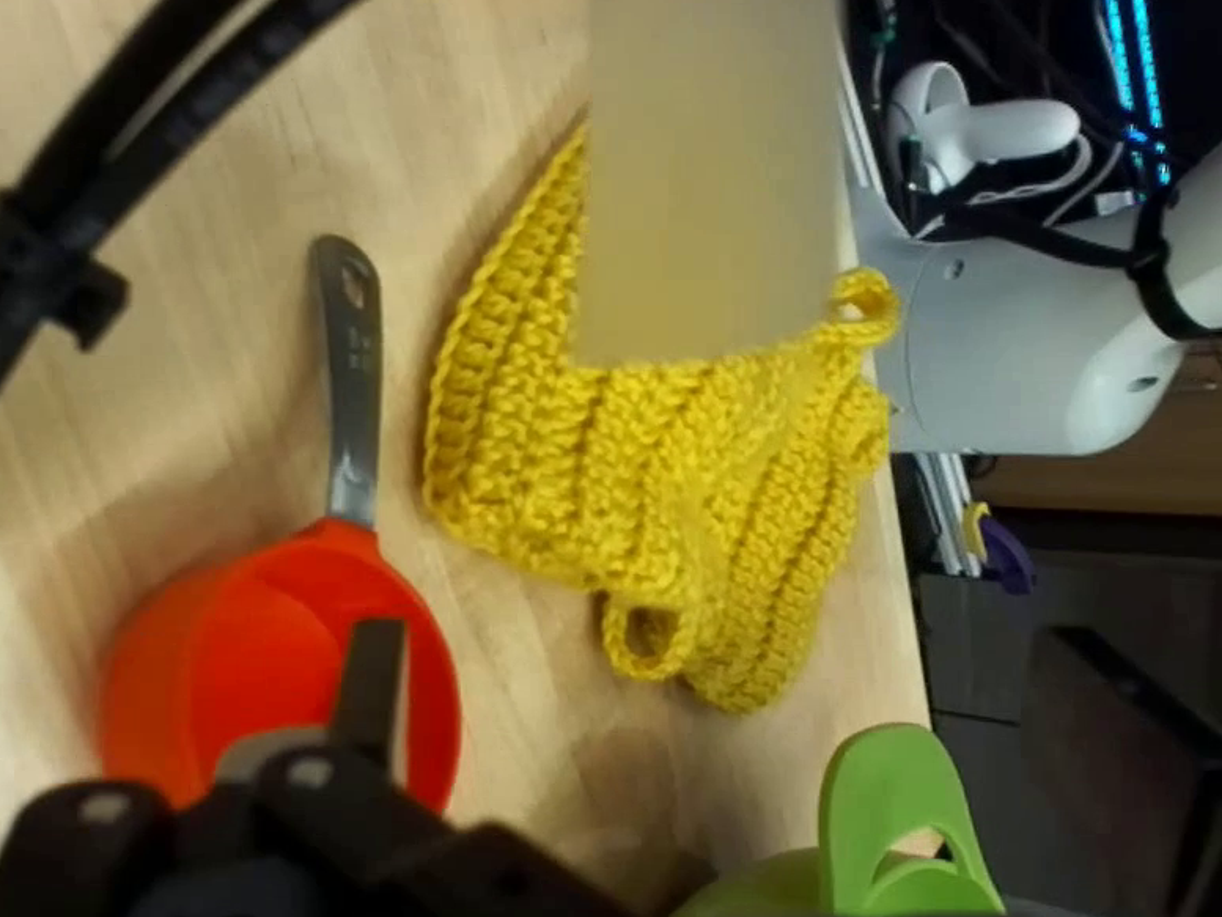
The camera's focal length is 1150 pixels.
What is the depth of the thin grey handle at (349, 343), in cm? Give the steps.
Actual size ≈ 6.9 cm
Edge pixels: (343, 238), (361, 524)
Size in pixels = sqrt((361 - 343)^2 + (524 - 238)^2) = 287 px
Distance = focal length * actual size / size in pixels = 1150 * 6.9 / 287 = 27.6 cm
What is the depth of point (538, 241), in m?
0.303
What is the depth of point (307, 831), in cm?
10.6
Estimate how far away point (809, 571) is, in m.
0.404
